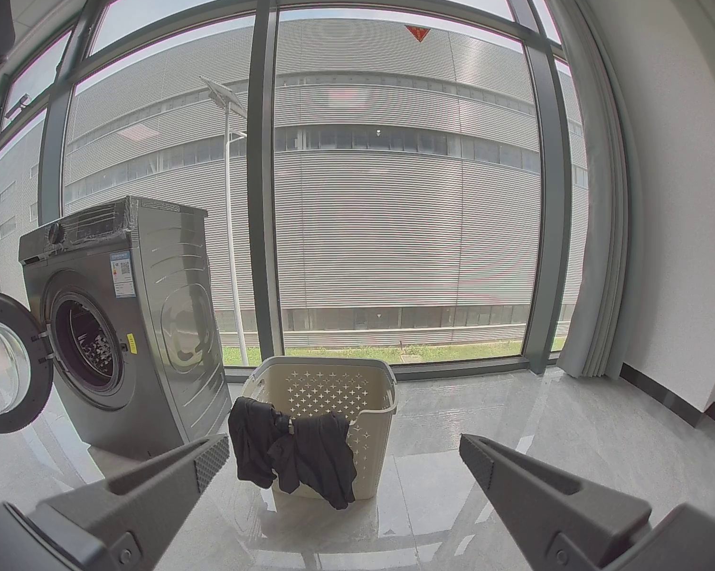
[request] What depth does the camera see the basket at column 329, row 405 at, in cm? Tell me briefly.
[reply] I'd say 74 cm.
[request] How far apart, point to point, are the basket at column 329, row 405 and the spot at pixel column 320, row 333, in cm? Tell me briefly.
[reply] roughly 48 cm
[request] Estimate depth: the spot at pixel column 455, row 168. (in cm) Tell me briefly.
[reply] 111 cm from the camera.
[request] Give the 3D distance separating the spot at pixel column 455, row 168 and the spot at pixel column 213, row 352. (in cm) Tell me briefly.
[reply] It comes to 133 cm.
